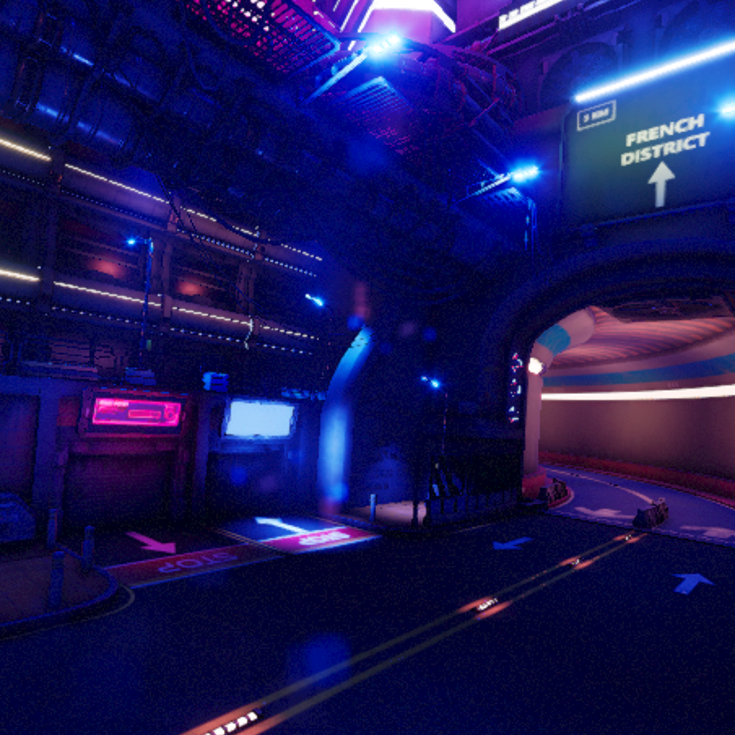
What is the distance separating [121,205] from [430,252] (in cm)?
1343

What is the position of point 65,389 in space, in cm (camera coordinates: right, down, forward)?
(-923, 70, 1552)

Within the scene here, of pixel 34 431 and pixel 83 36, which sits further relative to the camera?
pixel 34 431

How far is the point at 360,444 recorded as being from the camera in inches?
923

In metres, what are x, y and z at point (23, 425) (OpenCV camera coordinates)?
(-10.15, 1.73, 14.86)

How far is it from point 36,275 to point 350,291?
15.5 metres

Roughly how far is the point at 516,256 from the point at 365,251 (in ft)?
26.7

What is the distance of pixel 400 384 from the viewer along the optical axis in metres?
25.8

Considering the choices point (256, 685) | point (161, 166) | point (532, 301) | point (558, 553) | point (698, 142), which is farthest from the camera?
point (532, 301)

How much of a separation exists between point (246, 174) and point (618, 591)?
15.9 meters

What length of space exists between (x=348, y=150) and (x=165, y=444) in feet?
38.8

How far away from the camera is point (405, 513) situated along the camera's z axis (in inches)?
898

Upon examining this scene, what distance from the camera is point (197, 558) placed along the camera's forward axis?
47.3 feet

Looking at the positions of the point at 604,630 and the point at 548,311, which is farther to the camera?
the point at 548,311

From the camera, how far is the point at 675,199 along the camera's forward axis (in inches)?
813

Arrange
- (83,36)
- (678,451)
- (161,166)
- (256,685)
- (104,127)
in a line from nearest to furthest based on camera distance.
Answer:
1. (256,685)
2. (83,36)
3. (104,127)
4. (161,166)
5. (678,451)

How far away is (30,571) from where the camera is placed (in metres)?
11.8

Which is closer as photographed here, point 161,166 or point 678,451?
point 161,166

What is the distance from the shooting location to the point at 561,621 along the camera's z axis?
465 inches

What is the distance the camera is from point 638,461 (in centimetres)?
5215

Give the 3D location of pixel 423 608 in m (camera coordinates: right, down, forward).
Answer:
(1.29, 5.67, 11.93)

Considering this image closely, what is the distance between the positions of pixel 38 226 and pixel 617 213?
23.3 m

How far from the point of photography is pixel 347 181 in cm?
1701
